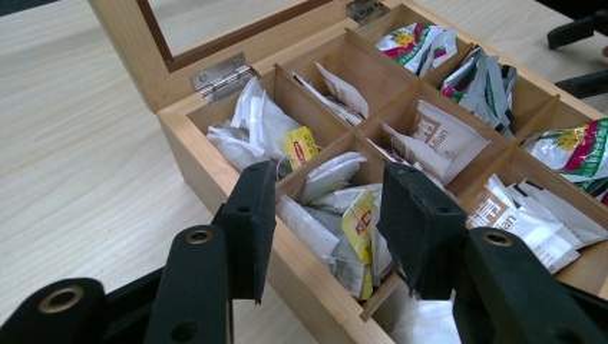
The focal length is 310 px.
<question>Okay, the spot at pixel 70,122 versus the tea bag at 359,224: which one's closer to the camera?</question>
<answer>Going with the tea bag at 359,224.</answer>
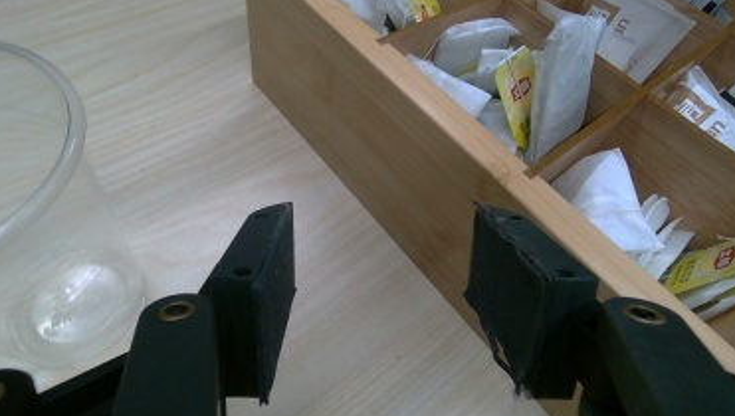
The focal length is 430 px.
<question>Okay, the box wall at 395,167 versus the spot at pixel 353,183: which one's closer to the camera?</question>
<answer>Going with the box wall at 395,167.</answer>
